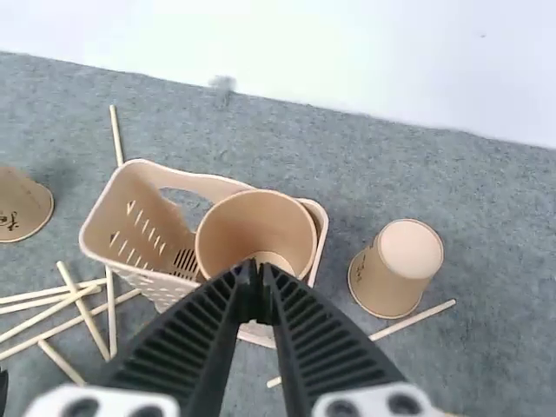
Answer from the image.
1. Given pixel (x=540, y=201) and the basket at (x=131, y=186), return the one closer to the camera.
Comparing pixel (x=540, y=201) and the basket at (x=131, y=186), the smaller distance from the camera belongs to the basket at (x=131, y=186).
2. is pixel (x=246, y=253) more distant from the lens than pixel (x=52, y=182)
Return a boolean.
false
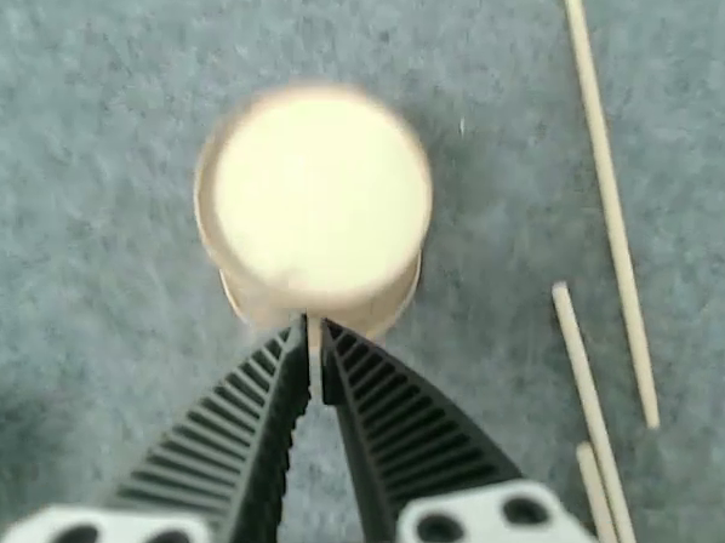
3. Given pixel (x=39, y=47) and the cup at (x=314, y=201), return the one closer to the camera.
Comparing pixel (x=39, y=47) and the cup at (x=314, y=201), the smaller distance from the camera belongs to the cup at (x=314, y=201).
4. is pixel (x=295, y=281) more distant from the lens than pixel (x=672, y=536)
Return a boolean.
false
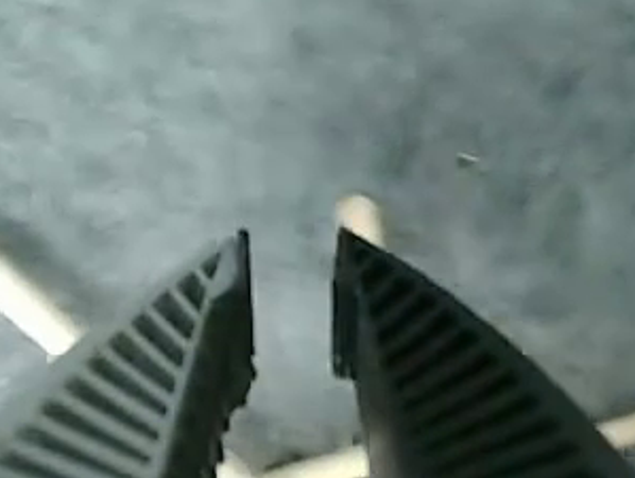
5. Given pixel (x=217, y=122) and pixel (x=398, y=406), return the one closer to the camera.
Comparing pixel (x=217, y=122) and pixel (x=398, y=406), the smaller distance from the camera belongs to pixel (x=398, y=406).
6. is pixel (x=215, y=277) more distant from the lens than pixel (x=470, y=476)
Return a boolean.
true
